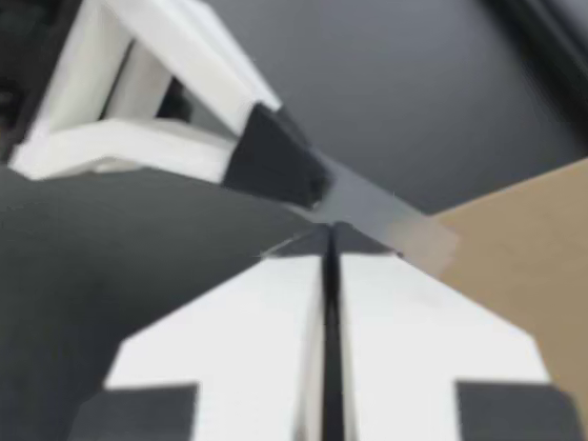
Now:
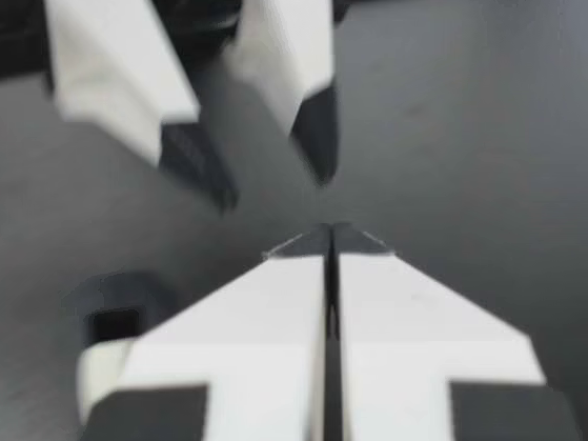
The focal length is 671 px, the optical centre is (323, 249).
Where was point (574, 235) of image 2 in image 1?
[348, 142]
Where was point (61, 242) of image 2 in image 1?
out of view
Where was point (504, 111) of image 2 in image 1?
[272, 13]
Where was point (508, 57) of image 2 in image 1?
out of view
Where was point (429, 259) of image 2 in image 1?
[193, 189]
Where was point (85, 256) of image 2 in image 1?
out of view
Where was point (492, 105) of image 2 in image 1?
[260, 8]
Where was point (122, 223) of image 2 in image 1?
out of view
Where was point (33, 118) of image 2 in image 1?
out of view
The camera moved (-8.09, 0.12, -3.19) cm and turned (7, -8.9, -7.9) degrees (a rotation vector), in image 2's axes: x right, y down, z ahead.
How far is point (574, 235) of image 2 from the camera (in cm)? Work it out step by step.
Match in image 1: (348, 142)
Lens distortion: small
Corrected for the turn = (348, 142) rotated by (-7, 8.9, 7.9) degrees = (462, 235)
Disparity in x = 462 − 574 = -112 px
Pixels from centre = 462 − 323 = 139 px
Depth = (focal length × move right − pixels from centre × move ahead) ÷ disparity = (671 × (-8.09) − 139 × (-3.19)) ÷ (-112) = (-5428.39 − (-443.41)) ÷ (-112) = -4984.98 ÷ (-112) = 44.5 cm
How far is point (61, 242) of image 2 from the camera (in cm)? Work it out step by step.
Match in image 1: out of view, so can't triangulate
Estimated depth ≈ 44.8 cm
